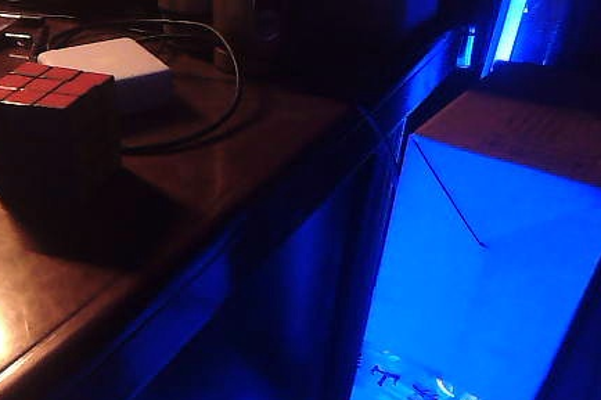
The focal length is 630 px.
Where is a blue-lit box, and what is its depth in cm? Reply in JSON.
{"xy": [508, 206], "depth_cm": 34.8}
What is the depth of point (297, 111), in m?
0.46
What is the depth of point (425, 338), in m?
0.42
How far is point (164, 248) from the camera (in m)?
0.33
